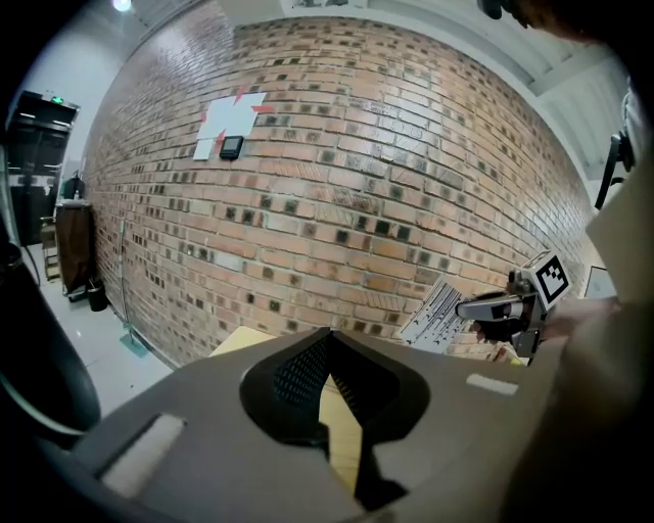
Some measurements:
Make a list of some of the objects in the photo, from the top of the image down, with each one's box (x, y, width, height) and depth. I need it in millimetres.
1. black square device: [219, 136, 25, 23]; 446 mm
2. white paper: [193, 139, 22, 21]; 458 mm
3. white printed paper sheet: [400, 278, 69, 75]; 230 mm

